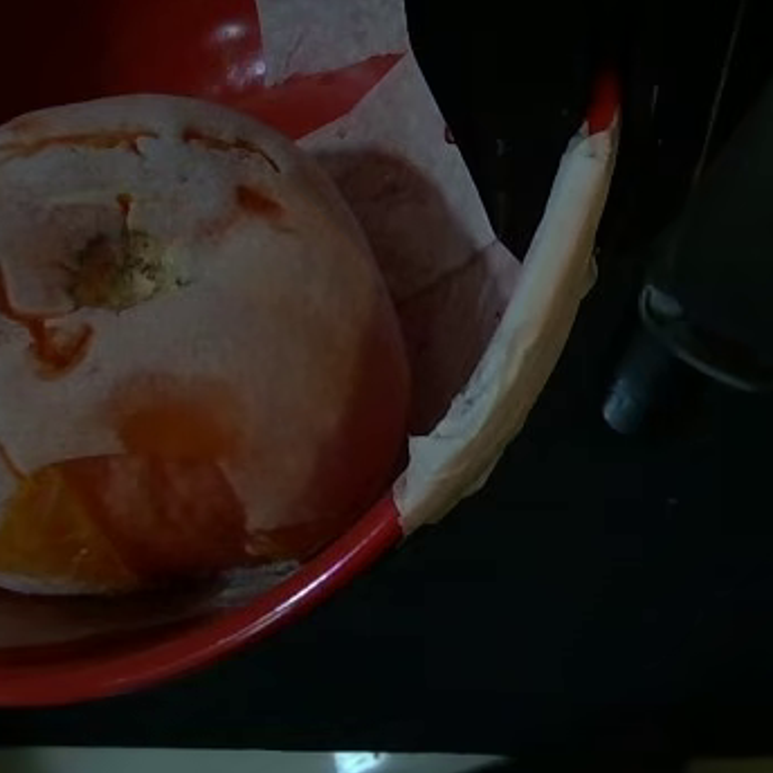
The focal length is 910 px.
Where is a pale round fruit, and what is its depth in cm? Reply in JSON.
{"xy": [133, 360], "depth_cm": 8.9}
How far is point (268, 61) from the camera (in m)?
0.136
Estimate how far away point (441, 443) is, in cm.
7.3
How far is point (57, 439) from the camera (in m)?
0.090
